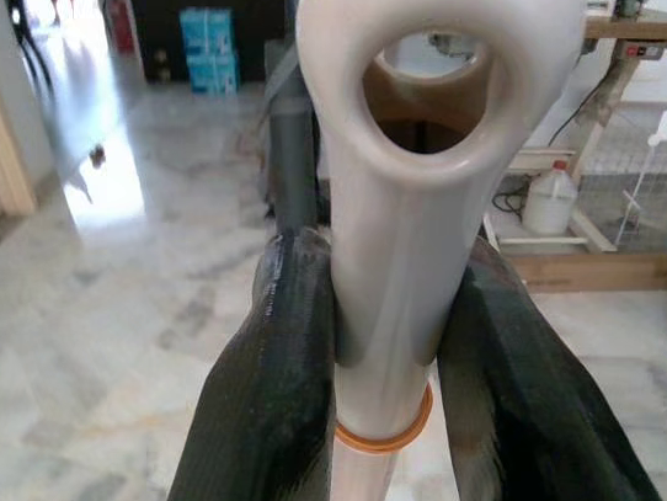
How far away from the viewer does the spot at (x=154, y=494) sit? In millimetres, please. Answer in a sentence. That's 923 mm.
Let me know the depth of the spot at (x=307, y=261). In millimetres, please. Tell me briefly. Somewhere near 84 mm.
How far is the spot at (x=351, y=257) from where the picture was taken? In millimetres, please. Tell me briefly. Roughly 73 mm.
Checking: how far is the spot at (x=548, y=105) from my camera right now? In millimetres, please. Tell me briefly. 60 mm.
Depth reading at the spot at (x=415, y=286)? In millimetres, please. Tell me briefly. 72 mm or so.
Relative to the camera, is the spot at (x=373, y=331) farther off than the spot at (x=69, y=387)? No
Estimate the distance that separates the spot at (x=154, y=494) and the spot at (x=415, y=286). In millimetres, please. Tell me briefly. About 1012 mm, straight-line.
